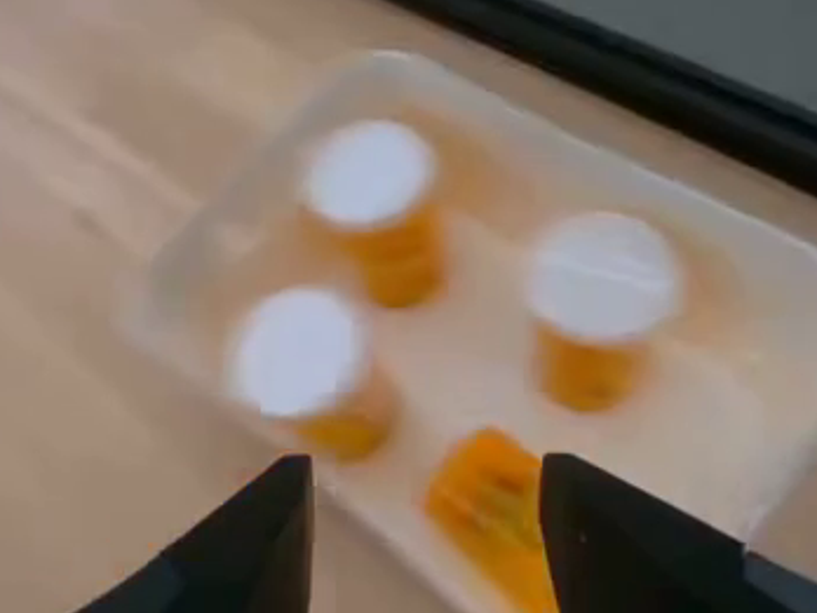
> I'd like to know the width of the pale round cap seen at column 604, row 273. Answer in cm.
About 4.3 centimeters.
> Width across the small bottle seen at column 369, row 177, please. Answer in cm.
About 4.2 centimeters.
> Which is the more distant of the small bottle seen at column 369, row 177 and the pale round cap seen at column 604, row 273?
The small bottle.
